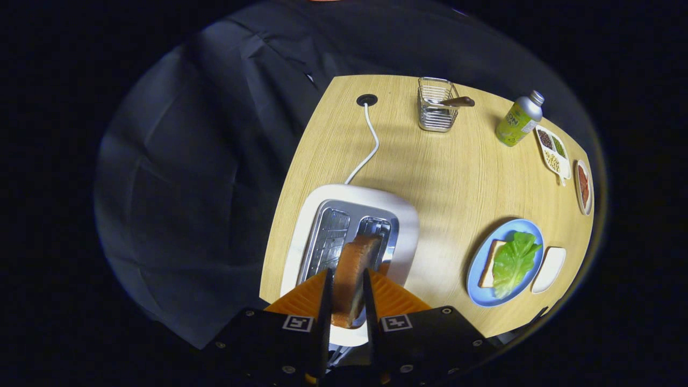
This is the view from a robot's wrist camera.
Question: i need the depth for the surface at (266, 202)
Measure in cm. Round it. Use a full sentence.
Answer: From the lens, the surface at (266, 202) is about 71 centimeters away.

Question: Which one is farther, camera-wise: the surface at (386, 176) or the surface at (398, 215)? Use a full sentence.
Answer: Out of the surface at (386, 176) and the surface at (398, 215), the one further from the camera is the surface at (386, 176).

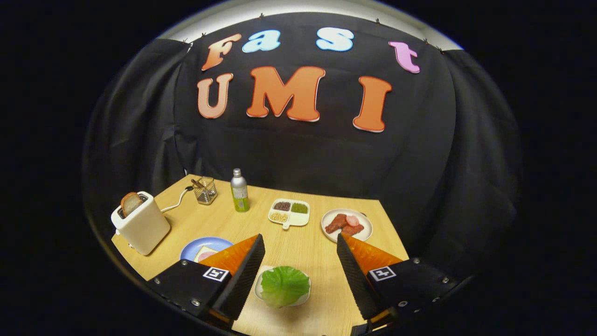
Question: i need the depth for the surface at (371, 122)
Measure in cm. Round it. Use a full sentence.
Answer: From the lens, the surface at (371, 122) is about 60 centimeters away.

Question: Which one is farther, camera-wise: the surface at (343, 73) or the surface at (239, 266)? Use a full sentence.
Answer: Out of the surface at (343, 73) and the surface at (239, 266), the one further from the camera is the surface at (343, 73).

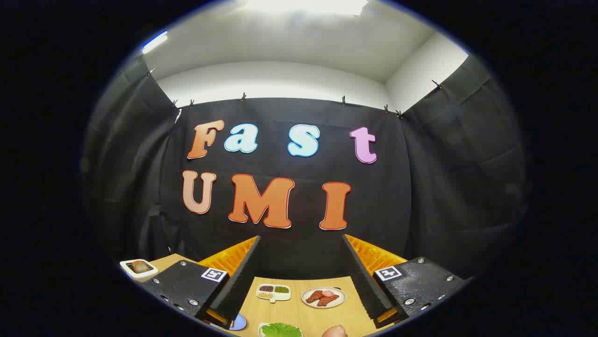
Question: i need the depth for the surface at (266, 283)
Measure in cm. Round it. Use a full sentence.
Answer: From the lens, the surface at (266, 283) is about 59 centimeters away.

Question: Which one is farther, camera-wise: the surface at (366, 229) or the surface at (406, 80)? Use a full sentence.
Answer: Out of the surface at (366, 229) and the surface at (406, 80), the one further from the camera is the surface at (406, 80).

